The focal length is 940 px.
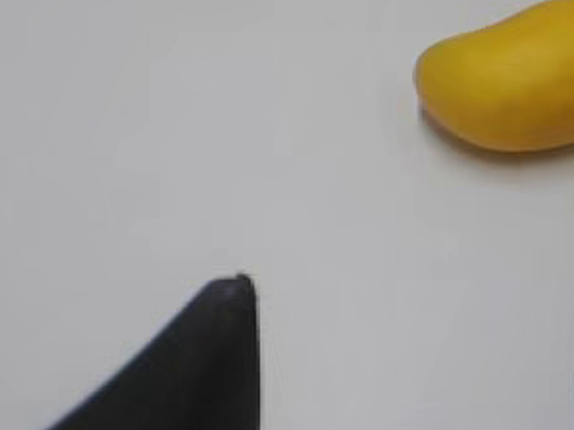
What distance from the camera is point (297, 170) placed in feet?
1.386

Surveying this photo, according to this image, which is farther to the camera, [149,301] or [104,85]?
[104,85]

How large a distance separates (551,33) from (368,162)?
99 mm

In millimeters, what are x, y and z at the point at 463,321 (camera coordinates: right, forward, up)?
(69, 376, -42)

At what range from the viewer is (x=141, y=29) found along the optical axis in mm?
478

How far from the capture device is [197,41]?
47.1cm

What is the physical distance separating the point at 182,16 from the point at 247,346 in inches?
15.21

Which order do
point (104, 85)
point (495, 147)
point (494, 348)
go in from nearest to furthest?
point (494, 348) → point (495, 147) → point (104, 85)

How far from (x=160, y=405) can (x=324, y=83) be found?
36.7 centimetres

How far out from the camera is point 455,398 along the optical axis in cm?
36.0

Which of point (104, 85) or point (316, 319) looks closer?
point (316, 319)

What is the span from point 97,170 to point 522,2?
0.223 m

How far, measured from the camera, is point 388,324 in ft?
1.243

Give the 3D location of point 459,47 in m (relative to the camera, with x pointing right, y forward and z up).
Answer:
(0.074, 0.398, 0.072)

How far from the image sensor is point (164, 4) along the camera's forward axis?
486 millimetres

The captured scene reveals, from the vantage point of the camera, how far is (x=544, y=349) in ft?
1.202

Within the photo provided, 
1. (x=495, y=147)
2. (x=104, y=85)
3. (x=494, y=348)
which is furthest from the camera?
(x=104, y=85)

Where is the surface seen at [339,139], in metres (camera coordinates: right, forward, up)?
(0.024, 0.429, 0.034)

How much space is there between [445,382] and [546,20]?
0.514 feet

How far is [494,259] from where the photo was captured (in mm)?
390

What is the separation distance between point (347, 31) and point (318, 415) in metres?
0.194

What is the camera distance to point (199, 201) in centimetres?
41.8

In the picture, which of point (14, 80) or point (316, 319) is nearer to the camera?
point (316, 319)
